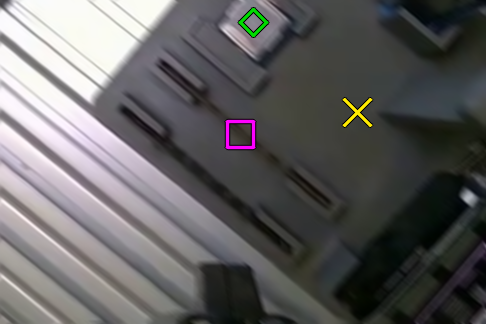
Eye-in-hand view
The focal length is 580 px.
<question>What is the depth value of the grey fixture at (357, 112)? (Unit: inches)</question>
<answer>14.3 in</answer>
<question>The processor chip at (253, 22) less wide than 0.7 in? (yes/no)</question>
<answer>no</answer>
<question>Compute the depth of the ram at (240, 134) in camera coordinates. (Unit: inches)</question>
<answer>14.4 in</answer>
